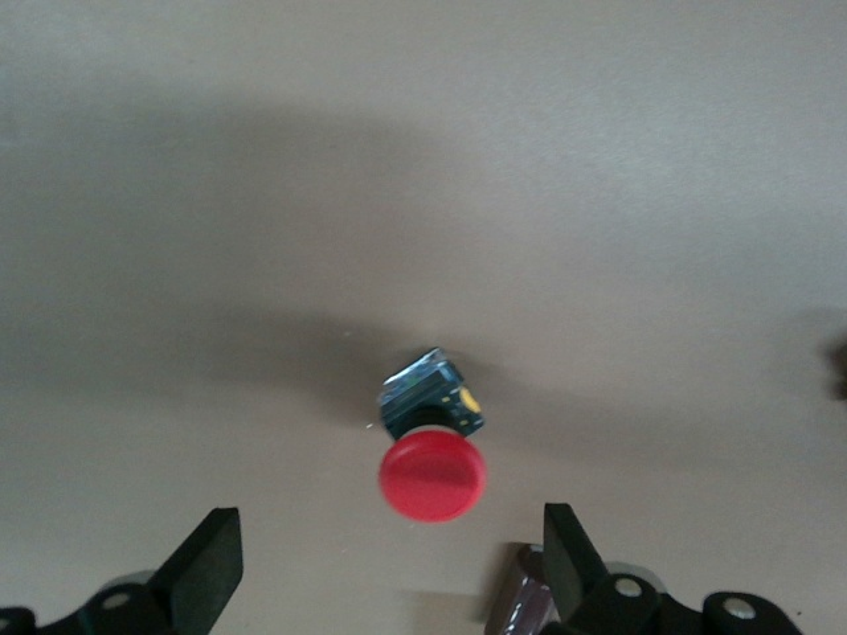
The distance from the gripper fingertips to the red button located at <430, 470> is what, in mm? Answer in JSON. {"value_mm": 22}
